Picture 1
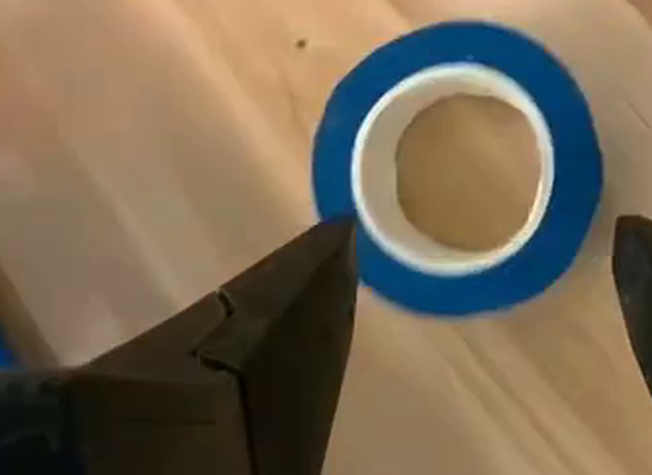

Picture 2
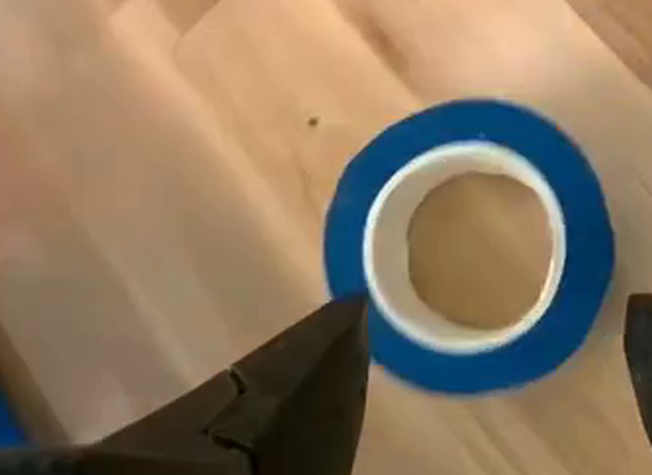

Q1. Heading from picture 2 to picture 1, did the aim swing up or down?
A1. Down.

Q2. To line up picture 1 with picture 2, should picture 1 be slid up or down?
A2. Down.

